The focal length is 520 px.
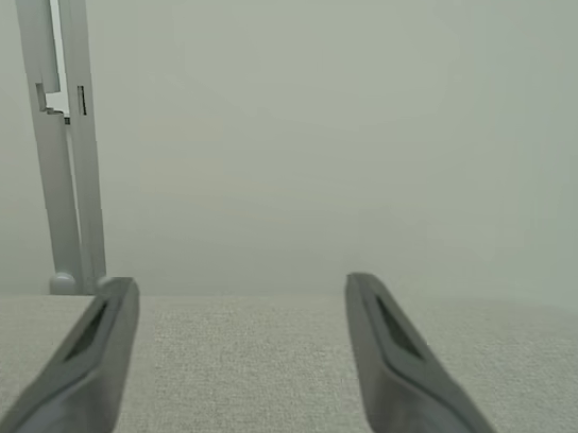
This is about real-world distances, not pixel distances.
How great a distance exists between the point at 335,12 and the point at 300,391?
0.475 meters

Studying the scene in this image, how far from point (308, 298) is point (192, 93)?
33.0 centimetres

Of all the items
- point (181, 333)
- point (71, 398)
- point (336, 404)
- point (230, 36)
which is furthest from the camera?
point (230, 36)

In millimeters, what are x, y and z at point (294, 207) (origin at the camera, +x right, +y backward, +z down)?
(7, -726, -12)

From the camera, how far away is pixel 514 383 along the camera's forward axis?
36.6 centimetres

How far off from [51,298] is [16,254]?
0.341 meters

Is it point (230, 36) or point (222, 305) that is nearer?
point (222, 305)

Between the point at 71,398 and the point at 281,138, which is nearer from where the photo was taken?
the point at 71,398

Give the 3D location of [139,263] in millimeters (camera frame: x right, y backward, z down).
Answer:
(-212, -727, 68)

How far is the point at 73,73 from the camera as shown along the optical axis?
2.066 ft

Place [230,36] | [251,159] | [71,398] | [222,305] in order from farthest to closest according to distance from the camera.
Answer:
[251,159], [230,36], [222,305], [71,398]

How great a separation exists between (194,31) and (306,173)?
228 millimetres

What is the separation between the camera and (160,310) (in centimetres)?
41.2

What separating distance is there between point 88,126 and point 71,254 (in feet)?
0.620

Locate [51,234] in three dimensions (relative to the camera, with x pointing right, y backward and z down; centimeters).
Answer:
(-33.3, -70.4, 2.4)

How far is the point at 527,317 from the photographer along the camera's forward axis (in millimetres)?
472

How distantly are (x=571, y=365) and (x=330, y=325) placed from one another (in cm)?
17.3

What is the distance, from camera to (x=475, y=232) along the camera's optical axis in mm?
773

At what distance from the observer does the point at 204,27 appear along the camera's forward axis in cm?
63.0

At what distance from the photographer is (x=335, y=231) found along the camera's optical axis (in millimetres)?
746

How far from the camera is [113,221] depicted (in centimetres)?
70.2

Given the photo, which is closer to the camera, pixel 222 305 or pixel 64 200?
pixel 222 305

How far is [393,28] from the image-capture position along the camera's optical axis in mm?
661
